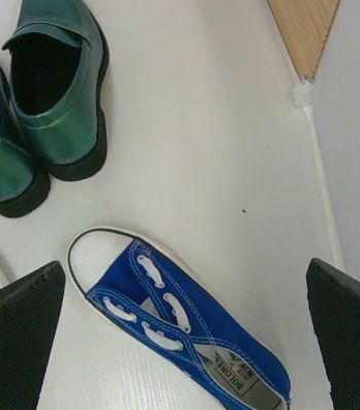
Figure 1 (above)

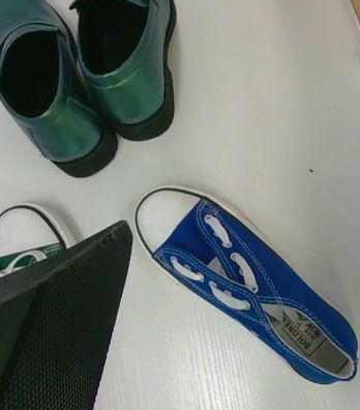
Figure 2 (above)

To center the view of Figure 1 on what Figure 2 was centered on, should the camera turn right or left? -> Left.
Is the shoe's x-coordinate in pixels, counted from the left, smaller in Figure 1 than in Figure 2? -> Yes.
